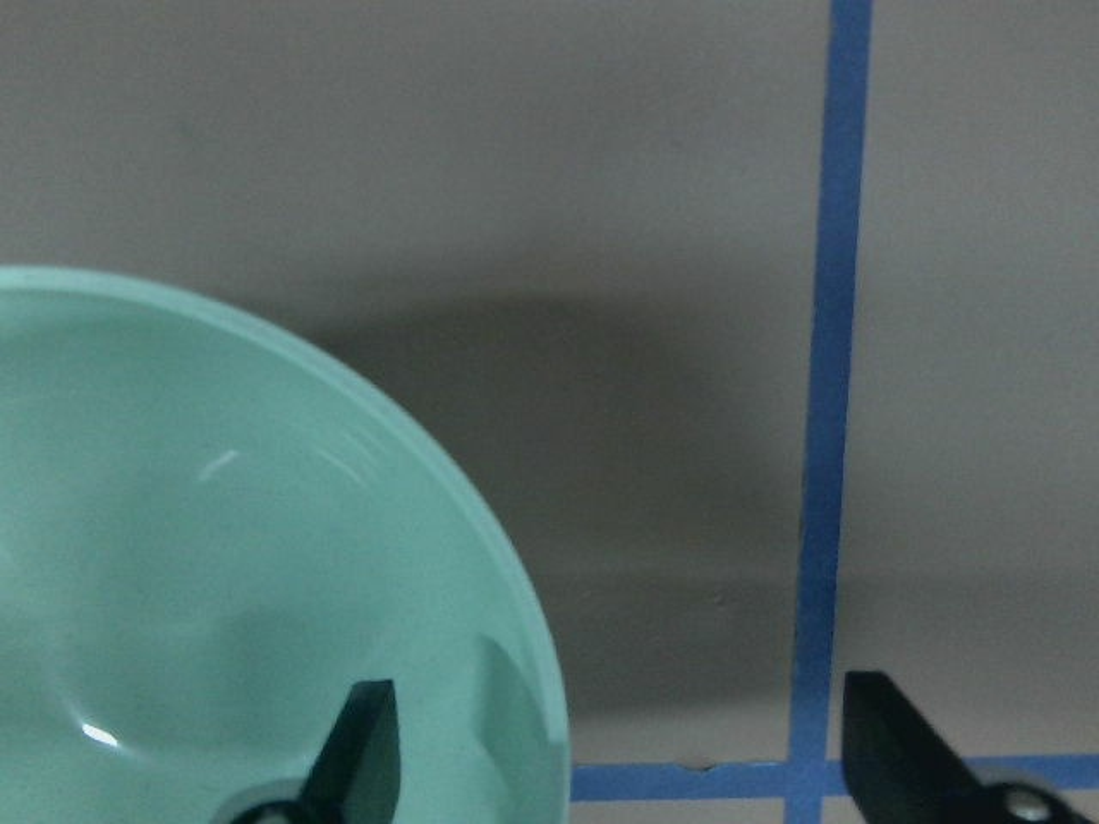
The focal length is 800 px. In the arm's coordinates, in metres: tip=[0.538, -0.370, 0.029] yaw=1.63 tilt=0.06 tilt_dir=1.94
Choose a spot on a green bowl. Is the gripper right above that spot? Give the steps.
Green bowl: at (237, 539)
Spot straight below the gripper: (599, 645)
Gap right in the picture ≈ -0.080 m
Gap up in the picture ≈ 0.030 m
Picture right, in the arm's axes = (cos(yaw), sin(yaw)) = (cos(1.63), sin(1.63)) = (-0.059, 0.998)
Picture up, in the arm's axes = (-sin(yaw), cos(yaw)) = (-0.998, -0.059)
Move = gap right × picture right + gap up × picture up = -0.080 × (-0.059, 0.998) + 0.030 × (-0.998, -0.059) = (-0.025, -0.082) m
Target = tip + move = (0.538, -0.370) + (-0.025, -0.082) = (0.513, -0.452) m
Length of the move = √((-0.025)² + (-0.082)²) = 0.086 m
Lined up (within 0.02 m)? 0.086 ≥ 0.02, so no
